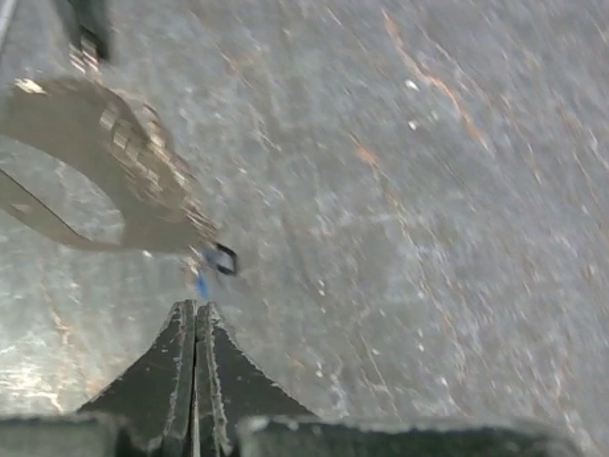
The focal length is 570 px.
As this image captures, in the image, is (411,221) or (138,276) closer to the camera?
(138,276)

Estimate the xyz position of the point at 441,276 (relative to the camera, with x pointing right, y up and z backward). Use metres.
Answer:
(0.099, -0.036, -0.448)

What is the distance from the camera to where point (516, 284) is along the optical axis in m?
0.454

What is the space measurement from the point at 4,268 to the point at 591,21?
0.596 metres

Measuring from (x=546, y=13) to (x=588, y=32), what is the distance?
4.3 centimetres

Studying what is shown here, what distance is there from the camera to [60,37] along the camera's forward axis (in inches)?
20.45

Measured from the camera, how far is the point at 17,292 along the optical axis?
0.385m

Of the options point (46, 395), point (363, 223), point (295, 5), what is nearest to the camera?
point (46, 395)

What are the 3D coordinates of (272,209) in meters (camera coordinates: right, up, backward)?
(-0.027, 0.014, -0.454)

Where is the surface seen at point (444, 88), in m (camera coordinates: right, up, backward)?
(0.122, 0.126, -0.551)

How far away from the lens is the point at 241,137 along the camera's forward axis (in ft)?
1.600

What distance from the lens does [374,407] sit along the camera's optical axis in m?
0.387

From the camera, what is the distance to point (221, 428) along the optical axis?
6.9 cm

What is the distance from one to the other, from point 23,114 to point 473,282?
0.354 m

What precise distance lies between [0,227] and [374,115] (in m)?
0.327

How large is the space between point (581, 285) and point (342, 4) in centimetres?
34.0

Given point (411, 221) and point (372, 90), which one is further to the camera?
point (372, 90)

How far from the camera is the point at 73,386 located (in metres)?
0.358

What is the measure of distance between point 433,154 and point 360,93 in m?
0.086

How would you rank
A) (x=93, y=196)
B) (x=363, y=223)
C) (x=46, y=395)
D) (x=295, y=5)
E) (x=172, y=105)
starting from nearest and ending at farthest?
(x=46, y=395) < (x=93, y=196) < (x=363, y=223) < (x=172, y=105) < (x=295, y=5)

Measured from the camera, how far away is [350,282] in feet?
1.420

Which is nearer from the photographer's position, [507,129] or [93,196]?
[93,196]

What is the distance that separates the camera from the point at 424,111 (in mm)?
532
